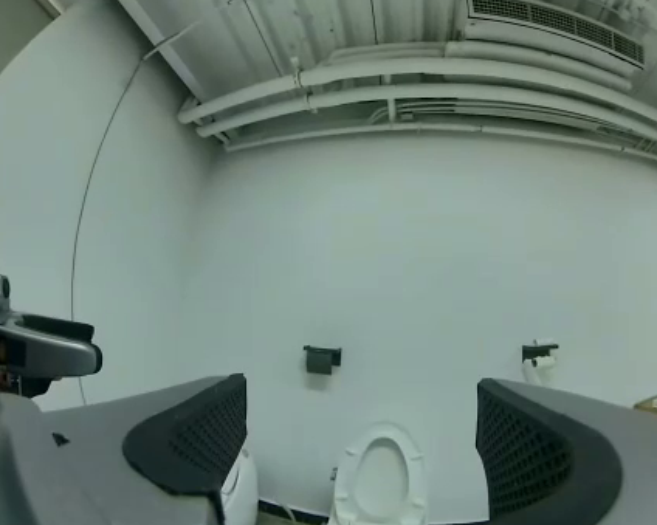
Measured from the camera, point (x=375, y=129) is one hundred forty-three centimetres away.
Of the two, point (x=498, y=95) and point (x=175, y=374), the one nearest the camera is point (x=498, y=95).
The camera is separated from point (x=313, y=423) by one hundred nine centimetres.
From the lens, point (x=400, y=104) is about one hundred thirty-one centimetres away.
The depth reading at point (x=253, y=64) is one hundred thirty-six centimetres.
